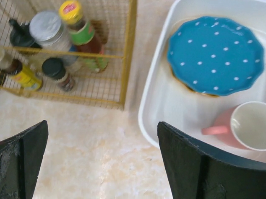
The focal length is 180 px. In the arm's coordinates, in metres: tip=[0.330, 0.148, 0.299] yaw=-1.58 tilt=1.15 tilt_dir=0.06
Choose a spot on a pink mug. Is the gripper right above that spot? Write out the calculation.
Pink mug: pixel (252, 125)
Going straight down, the gripper lands at: (121, 141)
Offset right in the image ≈ 0.267 m
Offset up in the image ≈ 0.028 m
Image right, in the arm's axes = (cos(yaw), sin(yaw)) = (cos(-1.58), sin(-1.58)) = (-0.009, -1.000)
Image up, in the arm's axes = (-sin(yaw), cos(yaw)) = (1.000, -0.009)
Move = offset right * image right + offset up * image up = 0.267 * (-0.009, -1.000) + 0.028 * (1.000, -0.009) = (0.026, -0.267) m
Target = tip + move = (0.330, 0.148) + (0.026, -0.267) = (0.356, -0.119) m
Length of the move = sqrt(0.026^2 + (-0.267)^2) = 0.268 m
Lined up (within 0.02 m)? 0.268 >= 0.02, so no
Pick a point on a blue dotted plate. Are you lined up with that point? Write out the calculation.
Blue dotted plate: pixel (215, 54)
Going straight down, the gripper lands at: (121, 141)
Offset right in the image ≈ 0.217 m
Offset up in the image ≈ 0.189 m
Image right, in the arm's axes = (cos(yaw), sin(yaw)) = (cos(-1.58), sin(-1.58)) = (-0.009, -1.000)
Image up, in the arm's axes = (-sin(yaw), cos(yaw)) = (1.000, -0.009)
Move = offset right * image right + offset up * image up = 0.217 * (-0.009, -1.000) + 0.189 * (1.000, -0.009) = (0.187, -0.219) m
Target = tip + move = (0.330, 0.148) + (0.187, -0.219) = (0.517, -0.071) m
Length of the move = sqrt(0.187^2 + (-0.219)^2) = 0.288 m
Lined up (within 0.02 m)? 0.288 >= 0.02, so no
